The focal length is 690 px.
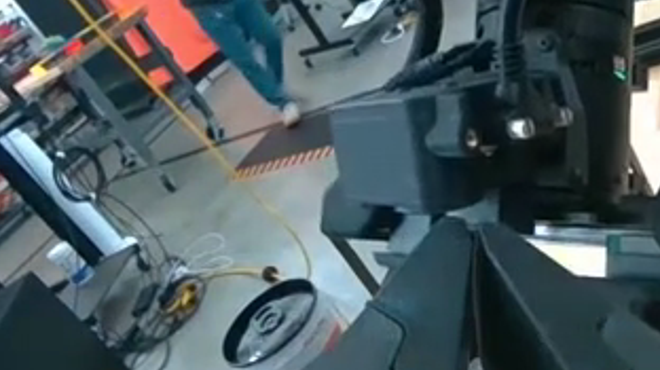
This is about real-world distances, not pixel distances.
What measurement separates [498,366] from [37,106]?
3607 millimetres

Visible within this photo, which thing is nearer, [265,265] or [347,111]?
[347,111]

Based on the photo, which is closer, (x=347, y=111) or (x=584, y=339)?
(x=584, y=339)

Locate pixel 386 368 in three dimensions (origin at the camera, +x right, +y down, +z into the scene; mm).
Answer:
(5, 16, 62)

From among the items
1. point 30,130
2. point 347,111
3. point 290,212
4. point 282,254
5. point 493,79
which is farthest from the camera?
point 30,130

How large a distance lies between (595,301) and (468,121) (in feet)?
0.346

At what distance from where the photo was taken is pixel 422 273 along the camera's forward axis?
84 millimetres

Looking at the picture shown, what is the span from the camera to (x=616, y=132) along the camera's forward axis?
0.707 ft

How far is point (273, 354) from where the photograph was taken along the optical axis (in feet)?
1.067

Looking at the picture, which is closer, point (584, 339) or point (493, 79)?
point (584, 339)

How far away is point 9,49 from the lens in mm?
4542

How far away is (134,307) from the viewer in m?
3.303

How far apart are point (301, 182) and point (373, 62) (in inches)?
47.25

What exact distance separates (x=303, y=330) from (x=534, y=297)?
0.257 metres

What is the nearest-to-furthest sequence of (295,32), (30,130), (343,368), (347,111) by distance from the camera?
1. (343,368)
2. (347,111)
3. (30,130)
4. (295,32)

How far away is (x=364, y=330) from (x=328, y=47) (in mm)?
4814

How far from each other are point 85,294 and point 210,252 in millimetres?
671

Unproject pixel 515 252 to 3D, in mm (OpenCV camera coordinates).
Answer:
(25, 9, 89)

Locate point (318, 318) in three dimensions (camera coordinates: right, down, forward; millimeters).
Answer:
(-4, 62, 330)

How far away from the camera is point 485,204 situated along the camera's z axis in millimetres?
214

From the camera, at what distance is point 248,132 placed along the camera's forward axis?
4515 mm

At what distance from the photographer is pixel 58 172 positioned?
352.9 centimetres

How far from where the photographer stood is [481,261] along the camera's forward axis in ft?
0.300
